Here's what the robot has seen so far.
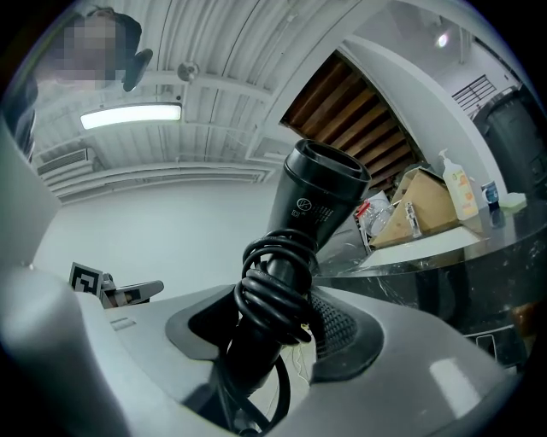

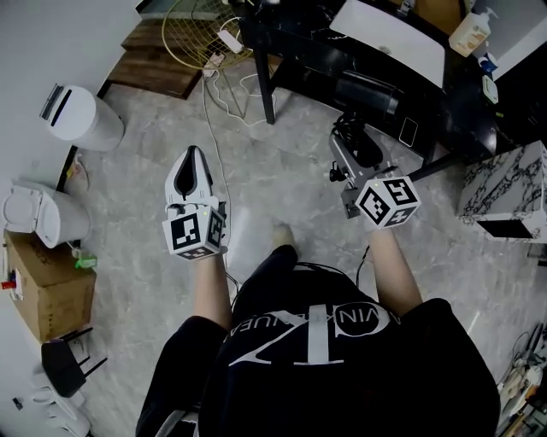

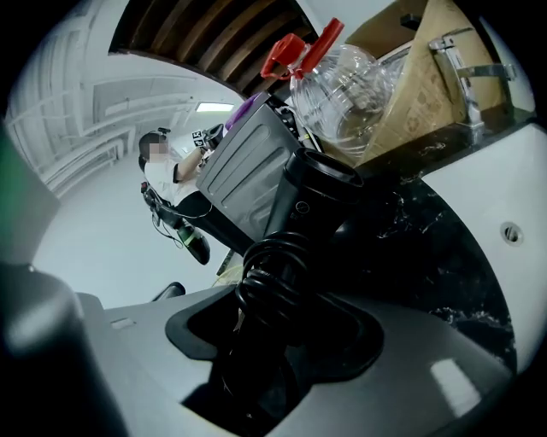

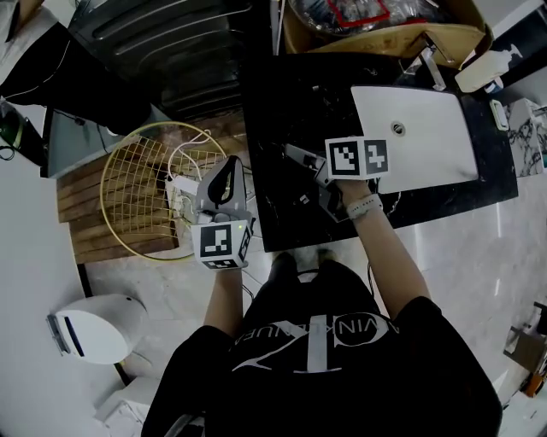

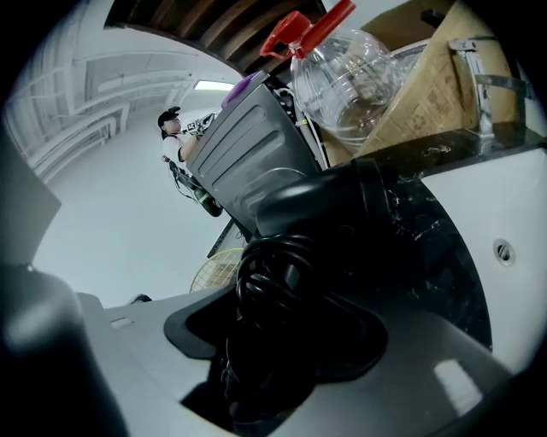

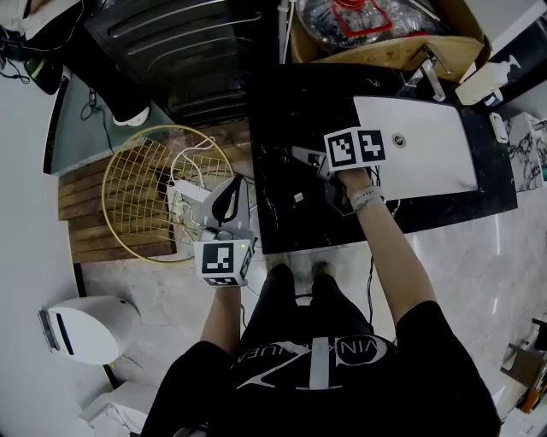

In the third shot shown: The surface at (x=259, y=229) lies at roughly 2.1 feet from the camera.
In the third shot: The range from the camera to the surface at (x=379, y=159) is 0.7 feet.
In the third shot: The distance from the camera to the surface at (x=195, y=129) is 6.9 feet.
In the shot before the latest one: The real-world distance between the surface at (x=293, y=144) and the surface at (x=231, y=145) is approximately 0.7 feet.
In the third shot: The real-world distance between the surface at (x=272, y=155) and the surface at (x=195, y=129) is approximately 9.3 feet.
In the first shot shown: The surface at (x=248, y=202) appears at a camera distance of 8.1 feet.
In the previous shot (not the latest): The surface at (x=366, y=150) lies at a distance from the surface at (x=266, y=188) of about 1.2 feet.
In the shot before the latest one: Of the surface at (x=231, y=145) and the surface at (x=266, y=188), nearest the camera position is the surface at (x=231, y=145).
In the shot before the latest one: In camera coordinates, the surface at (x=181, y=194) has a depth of 5.0 feet.
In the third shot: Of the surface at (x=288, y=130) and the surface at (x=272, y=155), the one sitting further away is the surface at (x=272, y=155).
